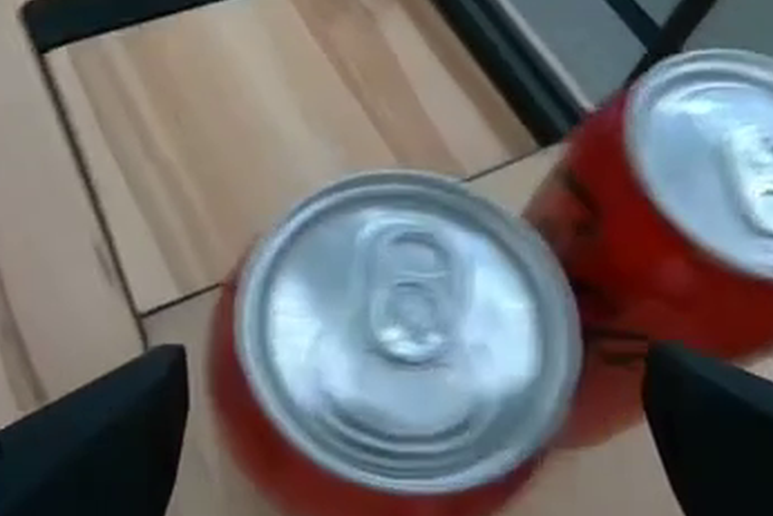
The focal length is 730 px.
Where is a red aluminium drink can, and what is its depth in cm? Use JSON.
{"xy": [716, 208], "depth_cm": 13.3}
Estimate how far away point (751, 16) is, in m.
1.638
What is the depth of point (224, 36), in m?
0.352
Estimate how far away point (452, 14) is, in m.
0.373
